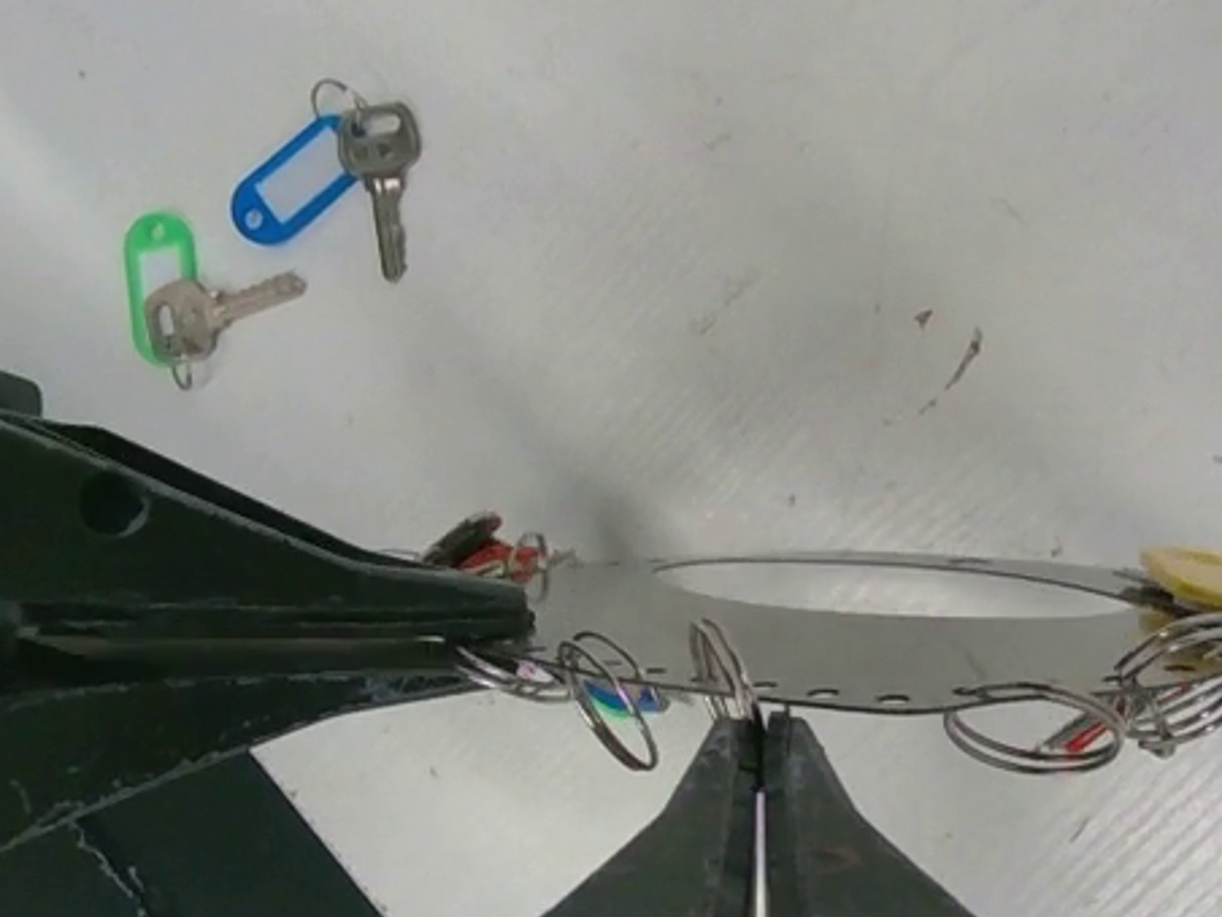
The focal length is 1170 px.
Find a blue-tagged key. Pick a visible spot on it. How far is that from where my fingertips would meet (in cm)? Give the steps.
Where the fingertips would meet: pixel (762, 740), depth ≈ 14.9 cm
Blue-tagged key: pixel (296, 182), depth ≈ 35.6 cm
Ahead = object depth − fingertip depth = 35.6 − 14.9 = 20.7 cm
Right of the fingertips ≈ -14.5 cm
Down from the fingertips ≈ -14.6 cm
Distance = √(ahead² + right² + down²) = √(20.7² + (-14.5)² + (-14.6)²) = 29.2 cm
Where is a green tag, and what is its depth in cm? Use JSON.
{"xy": [160, 236], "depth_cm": 36.5}
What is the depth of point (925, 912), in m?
0.085
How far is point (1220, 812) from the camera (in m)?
0.294
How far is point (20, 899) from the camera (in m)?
0.370
